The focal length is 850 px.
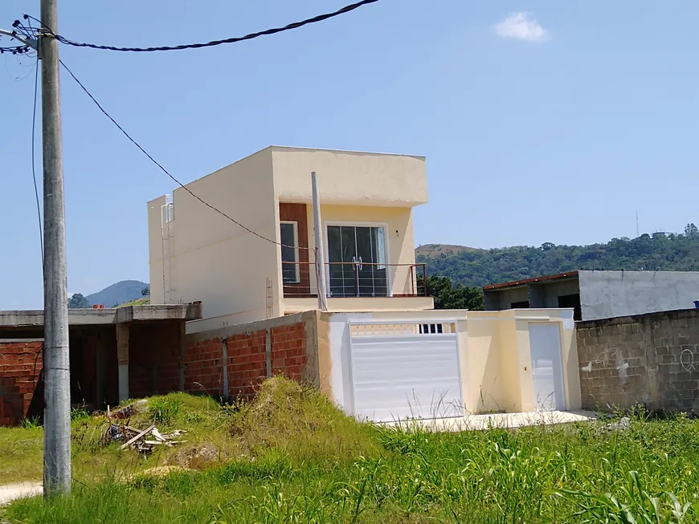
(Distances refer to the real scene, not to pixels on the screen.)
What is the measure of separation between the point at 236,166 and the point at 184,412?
7224 millimetres

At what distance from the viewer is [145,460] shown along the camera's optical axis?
13.5 meters

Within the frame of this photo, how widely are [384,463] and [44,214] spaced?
4732 mm

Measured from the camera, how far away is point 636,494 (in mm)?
7219

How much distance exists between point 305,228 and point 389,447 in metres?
10.7

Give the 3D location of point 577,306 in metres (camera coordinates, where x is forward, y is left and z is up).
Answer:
(26.73, -7.18, -1.39)

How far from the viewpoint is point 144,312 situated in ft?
66.4

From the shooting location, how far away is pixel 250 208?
2152cm

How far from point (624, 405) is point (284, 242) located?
360 inches

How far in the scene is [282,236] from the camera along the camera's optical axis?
21812 mm

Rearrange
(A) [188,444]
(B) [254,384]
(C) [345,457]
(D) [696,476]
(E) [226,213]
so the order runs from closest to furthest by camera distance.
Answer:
(D) [696,476] < (C) [345,457] < (A) [188,444] < (B) [254,384] < (E) [226,213]

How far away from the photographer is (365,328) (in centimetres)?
1747

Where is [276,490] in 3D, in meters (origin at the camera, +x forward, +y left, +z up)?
(8.62, 0.74, -2.33)

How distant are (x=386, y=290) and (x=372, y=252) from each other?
111 centimetres

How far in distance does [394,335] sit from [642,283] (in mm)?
11802

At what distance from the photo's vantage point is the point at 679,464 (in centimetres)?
985

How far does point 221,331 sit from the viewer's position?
20.3 meters

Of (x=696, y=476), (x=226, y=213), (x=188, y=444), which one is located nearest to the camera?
(x=696, y=476)

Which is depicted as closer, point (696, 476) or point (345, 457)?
point (696, 476)

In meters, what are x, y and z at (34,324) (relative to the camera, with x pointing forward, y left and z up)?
(19.38, 7.19, -1.43)

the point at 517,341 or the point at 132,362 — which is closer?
the point at 517,341

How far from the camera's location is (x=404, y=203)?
897 inches

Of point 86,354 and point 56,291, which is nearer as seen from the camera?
point 56,291
